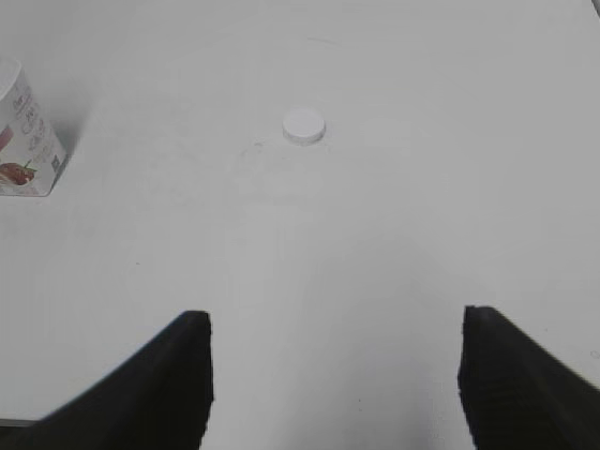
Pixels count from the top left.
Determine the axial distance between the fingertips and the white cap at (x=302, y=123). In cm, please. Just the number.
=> 36.7
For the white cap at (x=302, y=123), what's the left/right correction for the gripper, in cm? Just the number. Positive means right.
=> -2.5
